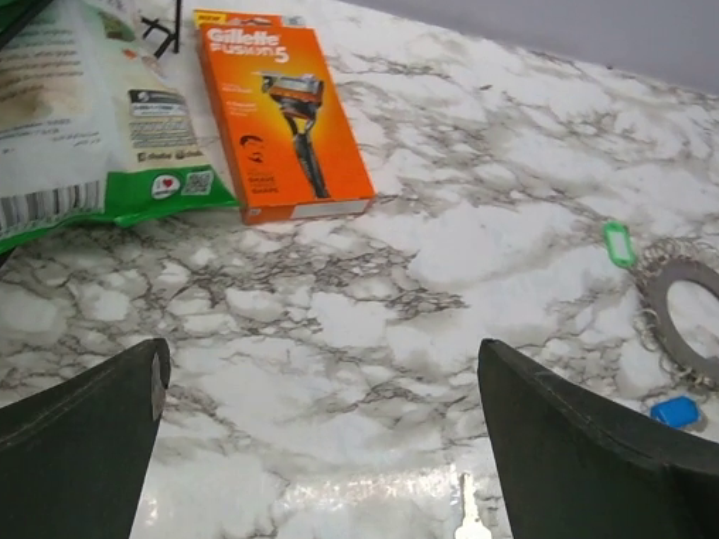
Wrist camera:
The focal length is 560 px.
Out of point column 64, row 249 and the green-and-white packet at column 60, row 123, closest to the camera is the green-and-white packet at column 60, row 123.
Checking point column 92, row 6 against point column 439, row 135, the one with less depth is point column 92, row 6.
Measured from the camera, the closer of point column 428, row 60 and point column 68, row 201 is point column 68, row 201.
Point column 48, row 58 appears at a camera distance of 284 millimeters.
